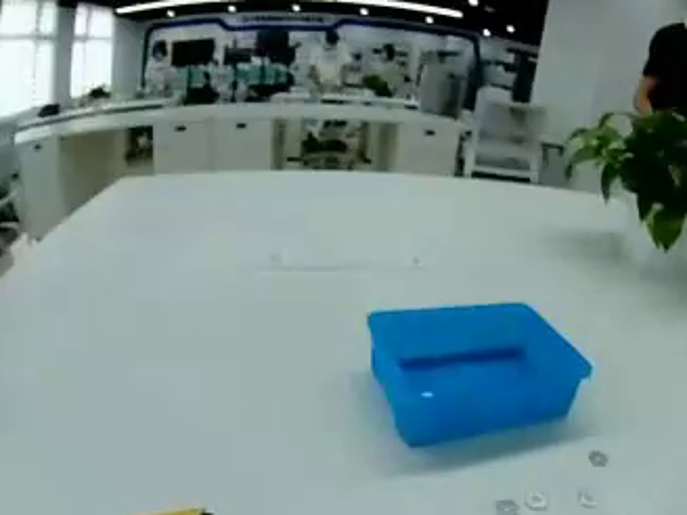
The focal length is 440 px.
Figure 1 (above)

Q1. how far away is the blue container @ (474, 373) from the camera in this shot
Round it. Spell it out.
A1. forty-one centimetres

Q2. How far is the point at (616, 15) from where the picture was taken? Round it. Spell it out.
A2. two hundred fifty-eight centimetres

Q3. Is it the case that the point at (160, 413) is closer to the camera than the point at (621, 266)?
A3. yep

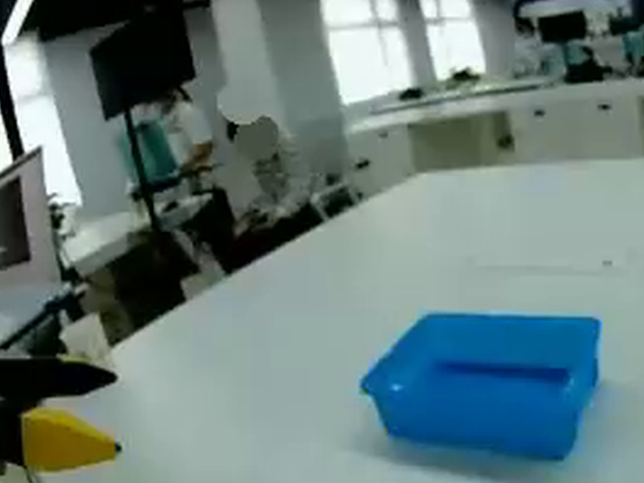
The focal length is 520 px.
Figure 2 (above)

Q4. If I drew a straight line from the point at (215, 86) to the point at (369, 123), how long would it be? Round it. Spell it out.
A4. two hundred one centimetres

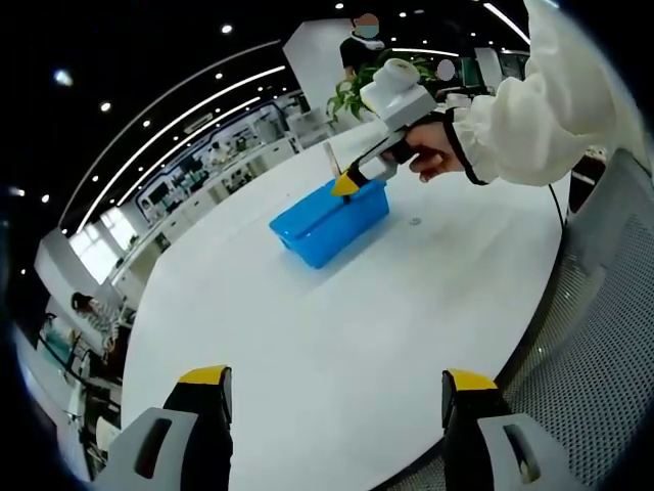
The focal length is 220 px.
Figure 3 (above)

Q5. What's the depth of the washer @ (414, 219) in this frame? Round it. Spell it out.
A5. thirty centimetres

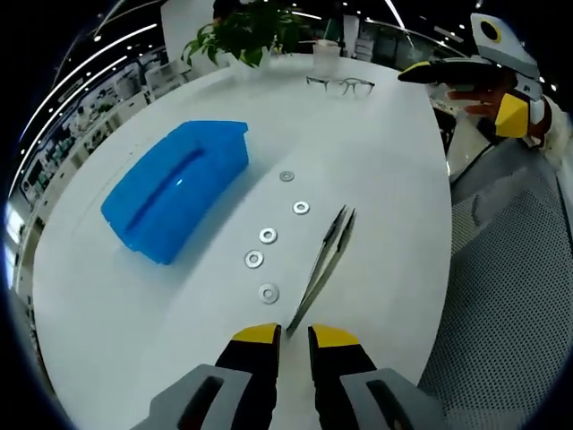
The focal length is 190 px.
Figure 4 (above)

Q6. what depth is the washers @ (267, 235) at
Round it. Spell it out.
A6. seventeen centimetres

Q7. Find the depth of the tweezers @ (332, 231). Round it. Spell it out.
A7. seventeen centimetres

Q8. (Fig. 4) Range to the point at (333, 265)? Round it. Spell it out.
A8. fifteen centimetres

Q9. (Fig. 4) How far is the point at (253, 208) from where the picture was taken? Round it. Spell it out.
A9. eighteen centimetres

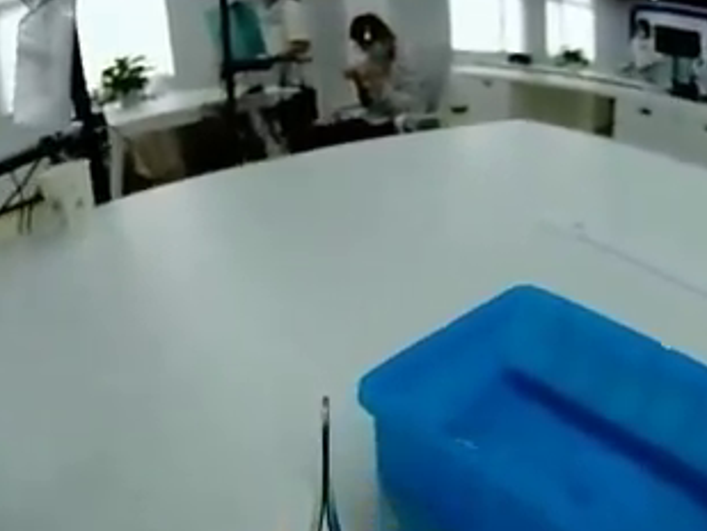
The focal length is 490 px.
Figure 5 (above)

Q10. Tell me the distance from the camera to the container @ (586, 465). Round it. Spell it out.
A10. nineteen centimetres

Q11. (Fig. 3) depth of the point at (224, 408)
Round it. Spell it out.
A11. seven centimetres

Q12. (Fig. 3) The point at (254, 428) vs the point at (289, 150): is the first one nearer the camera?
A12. yep

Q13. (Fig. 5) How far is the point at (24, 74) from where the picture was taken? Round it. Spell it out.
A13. sixty-nine centimetres

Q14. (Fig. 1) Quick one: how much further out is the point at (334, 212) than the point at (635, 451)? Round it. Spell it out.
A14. seventy-one centimetres

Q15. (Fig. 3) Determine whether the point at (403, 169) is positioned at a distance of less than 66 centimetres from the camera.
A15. yep

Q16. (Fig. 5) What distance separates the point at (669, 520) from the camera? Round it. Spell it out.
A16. fifteen centimetres

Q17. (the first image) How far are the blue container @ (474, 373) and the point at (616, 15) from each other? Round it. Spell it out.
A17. three hundred fifty-one centimetres

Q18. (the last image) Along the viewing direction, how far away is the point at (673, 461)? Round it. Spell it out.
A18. eighteen centimetres

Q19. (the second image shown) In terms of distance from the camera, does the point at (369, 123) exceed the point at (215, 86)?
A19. nope

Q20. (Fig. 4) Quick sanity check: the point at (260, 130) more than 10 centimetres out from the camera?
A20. yep

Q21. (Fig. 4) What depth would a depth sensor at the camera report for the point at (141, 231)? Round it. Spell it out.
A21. eleven centimetres

